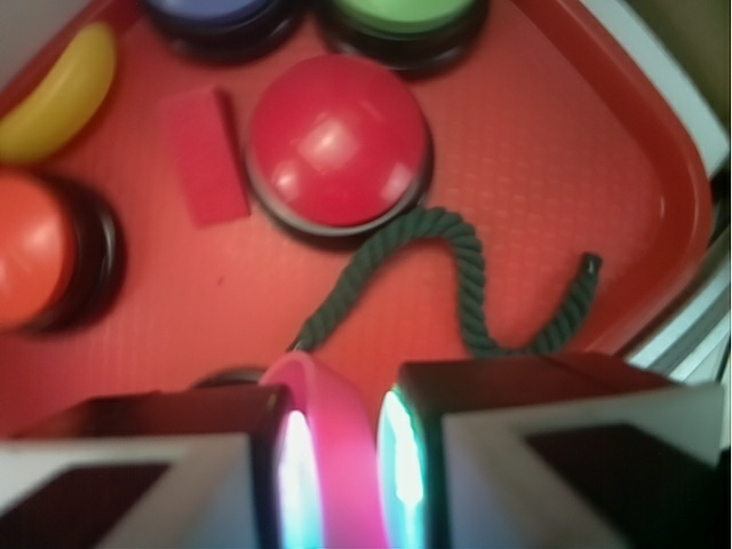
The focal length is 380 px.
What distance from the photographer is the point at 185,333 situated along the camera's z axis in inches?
7.45

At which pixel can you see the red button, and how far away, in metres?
[340, 142], 0.151 metres

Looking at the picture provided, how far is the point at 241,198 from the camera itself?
0.184 metres

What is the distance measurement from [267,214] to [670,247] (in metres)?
0.199

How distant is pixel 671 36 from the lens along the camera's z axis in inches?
7.11

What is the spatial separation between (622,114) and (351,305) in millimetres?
167

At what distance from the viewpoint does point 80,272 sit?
168mm

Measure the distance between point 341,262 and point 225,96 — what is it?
0.101 meters

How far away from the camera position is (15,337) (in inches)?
7.66

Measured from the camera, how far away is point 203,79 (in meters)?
0.190

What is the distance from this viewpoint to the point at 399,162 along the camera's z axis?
0.154 meters

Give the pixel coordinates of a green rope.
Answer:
(469,286)

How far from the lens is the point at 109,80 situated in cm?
18.4

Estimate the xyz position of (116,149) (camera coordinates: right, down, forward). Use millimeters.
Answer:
(-122, -69, 192)

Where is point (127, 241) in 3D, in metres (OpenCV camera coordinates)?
(-0.114, -0.020, 0.191)

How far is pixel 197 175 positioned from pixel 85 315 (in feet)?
0.300
